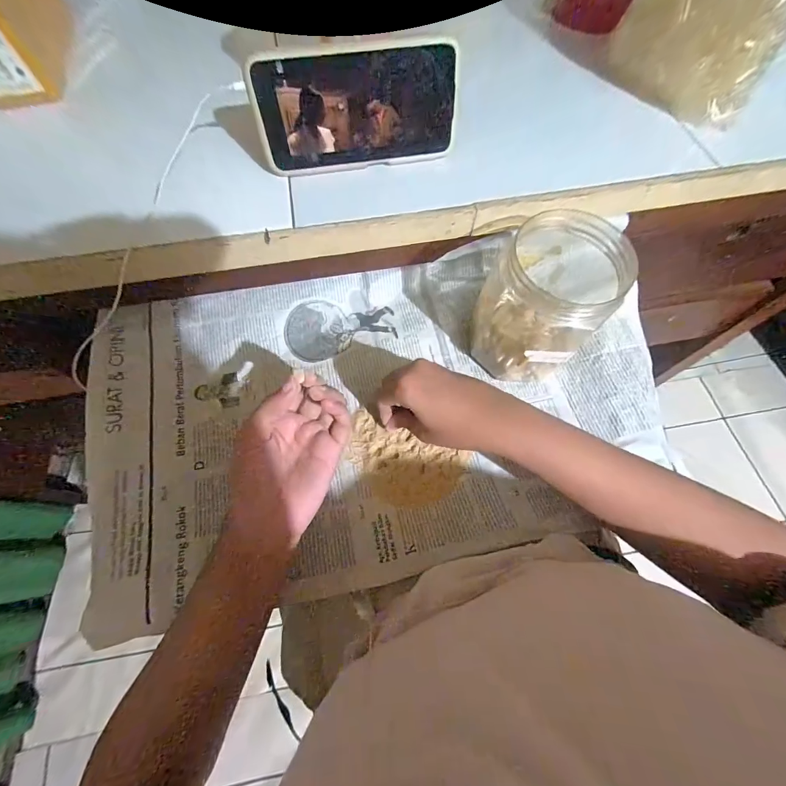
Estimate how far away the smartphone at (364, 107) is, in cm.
29.5
